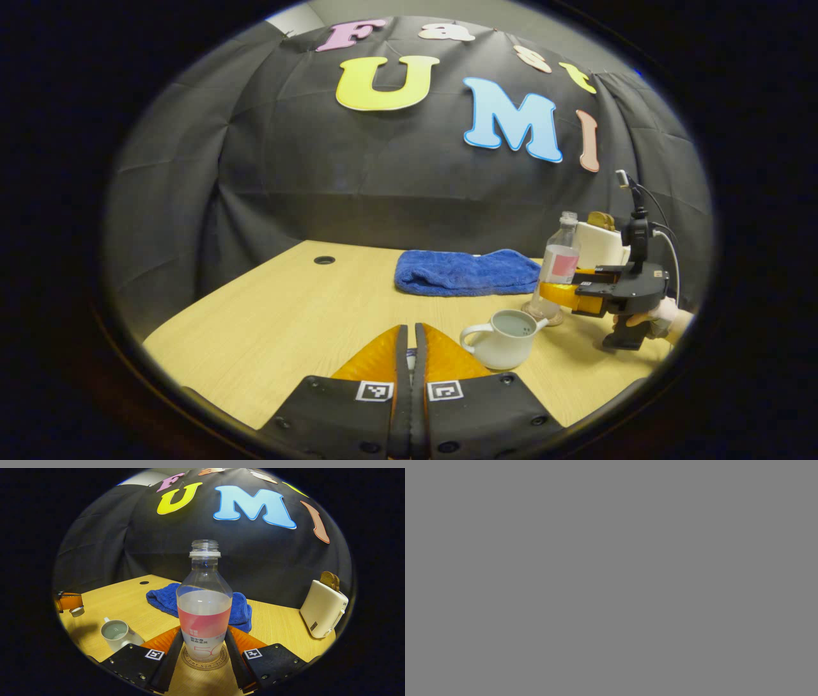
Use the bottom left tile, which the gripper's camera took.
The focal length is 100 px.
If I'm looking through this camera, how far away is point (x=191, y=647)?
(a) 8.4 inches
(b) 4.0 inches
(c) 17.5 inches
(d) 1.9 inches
b
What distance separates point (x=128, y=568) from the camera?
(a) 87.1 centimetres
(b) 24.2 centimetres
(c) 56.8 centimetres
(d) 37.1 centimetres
a
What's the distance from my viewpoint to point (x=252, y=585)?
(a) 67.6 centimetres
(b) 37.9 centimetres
b
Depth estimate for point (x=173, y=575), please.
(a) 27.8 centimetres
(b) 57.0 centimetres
b
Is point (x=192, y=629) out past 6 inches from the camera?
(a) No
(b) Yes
a
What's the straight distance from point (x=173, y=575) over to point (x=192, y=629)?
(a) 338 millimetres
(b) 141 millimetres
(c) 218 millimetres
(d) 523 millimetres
d
